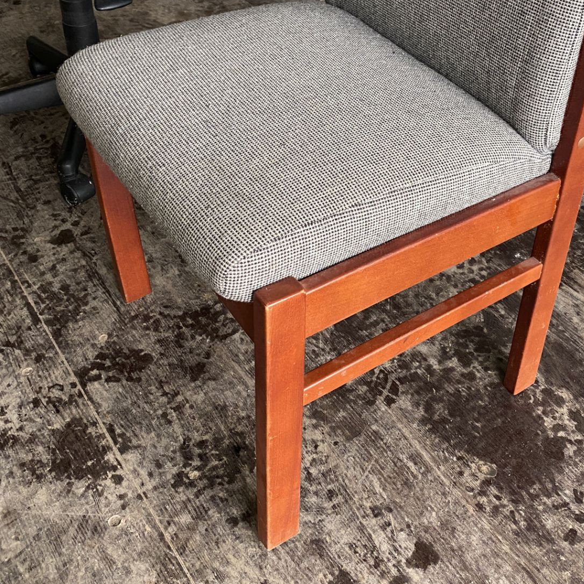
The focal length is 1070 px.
What's the distance from my viewpoint to the cherry stained wood frame? Round it.
1.3 meters

please estimate depth for the chair wooden rear leg at <570, 194>
Round it.
1.4 meters

depth from camera for the grey upholstered seat cushion at <285, 140>
Round it.
1.3 meters

Between the spot at <543, 84> and the spot at <88, 253>, which is nearer the lens?
the spot at <543, 84>

Need the farther of the spot at <226, 251> and the wooden framed chair at <386, 80> from the camera.
the wooden framed chair at <386, 80>

Determine the distance from the wooden framed chair at <386, 80> to the grey upholstered seat cushion at <285, 140>. Round it.
0.2 meters

Depth-wise, which is further back, the spot at <364, 325> or the wooden side rail at <425, 254>?
the spot at <364, 325>

How far is the spot at <88, 253> from the chair wooden rear leg at <570, 194>? Round it.
0.9 meters

